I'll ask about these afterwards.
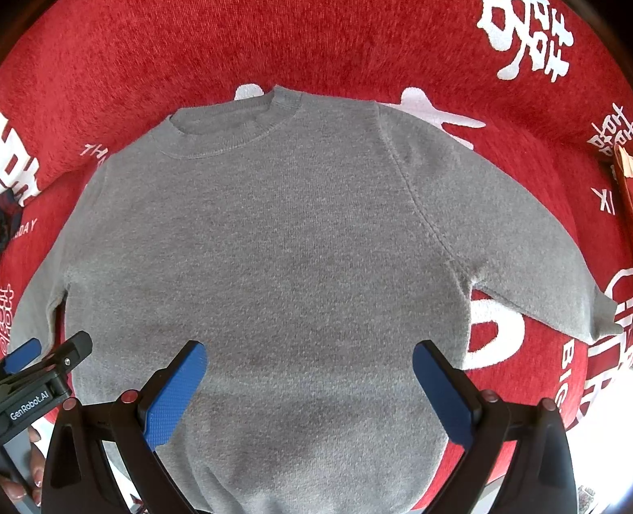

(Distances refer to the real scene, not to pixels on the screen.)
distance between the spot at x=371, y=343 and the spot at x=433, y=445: 0.10 m
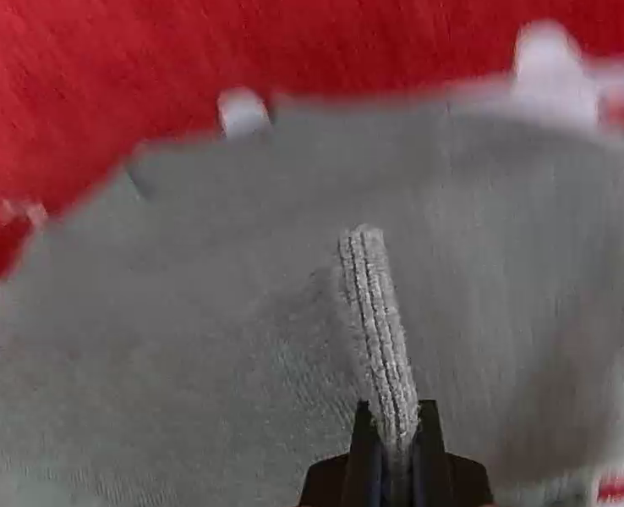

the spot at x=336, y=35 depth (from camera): 0.26 m
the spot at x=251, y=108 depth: 0.32 m
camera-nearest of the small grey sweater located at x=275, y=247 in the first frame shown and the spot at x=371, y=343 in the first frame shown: the spot at x=371, y=343 in the first frame shown
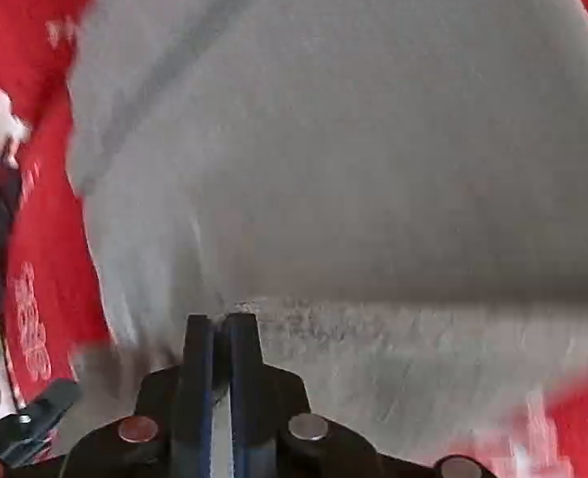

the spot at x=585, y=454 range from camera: 0.14 m
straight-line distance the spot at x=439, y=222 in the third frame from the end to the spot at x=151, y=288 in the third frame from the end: 0.25 m
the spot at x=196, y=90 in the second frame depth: 0.31 m
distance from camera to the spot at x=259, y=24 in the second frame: 0.26 m
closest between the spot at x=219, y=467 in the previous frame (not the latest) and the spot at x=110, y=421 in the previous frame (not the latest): the spot at x=219, y=467 in the previous frame (not the latest)
